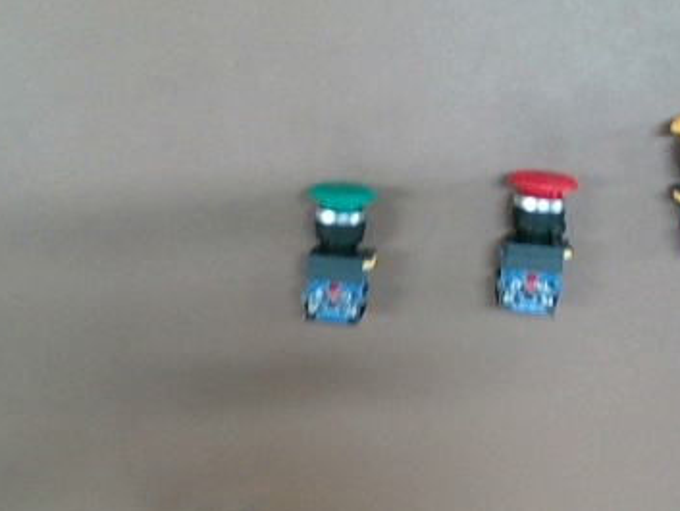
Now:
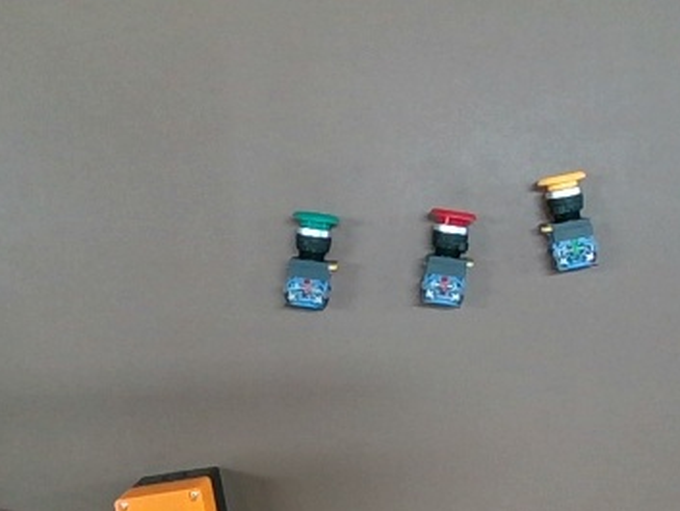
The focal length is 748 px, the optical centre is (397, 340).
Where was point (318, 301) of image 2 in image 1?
[351, 312]
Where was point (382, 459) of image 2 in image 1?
[447, 505]
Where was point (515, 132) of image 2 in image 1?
[637, 44]
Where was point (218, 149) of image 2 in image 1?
[196, 94]
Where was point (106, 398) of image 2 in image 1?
[85, 435]
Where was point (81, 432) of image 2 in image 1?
[60, 477]
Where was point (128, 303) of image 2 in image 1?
[97, 315]
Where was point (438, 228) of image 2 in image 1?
[520, 203]
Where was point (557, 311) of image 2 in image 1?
out of view
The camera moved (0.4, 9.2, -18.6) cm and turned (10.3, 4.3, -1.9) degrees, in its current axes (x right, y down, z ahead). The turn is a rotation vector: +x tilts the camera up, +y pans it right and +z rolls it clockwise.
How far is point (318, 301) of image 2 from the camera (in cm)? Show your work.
In image 1: (351, 312)
Lens distortion: small
Corrected for the turn = (351, 312) rotated by (-10.3, -4.3, 1.9) degrees = (292, 445)
Disparity in y = 445 − 301 = 144 px
Pixels from centre = 445 − 340 = 105 px
Depth = (focal length × move down − pixels from centre × move ahead) ÷ disparity = (748 × 9.2 − 105 × (-18.6)) ÷ 144 = (6881.6 − (-1953)) ÷ 144 = 8834.6 ÷ 144 = 61.4 cm
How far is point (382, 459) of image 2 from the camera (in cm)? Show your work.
In image 1: (447, 505)
Lens distortion: small
Corrected for the turn = (447, 505) rotated by (-10.3, -4.3, 1.9) degrees = (384, 654)
Disparity in y = 654 − 459 = 195 px
Pixels from centre = 654 − 340 = 314 px
Depth = (focal length × move down − pixels from centre × move ahead) ÷ disparity = (748 × 9.2 − 314 × (-18.6)) ÷ 195 = (6881.6 − (-5840.4)) ÷ 195 = 12722 ÷ 195 = 65.2 cm
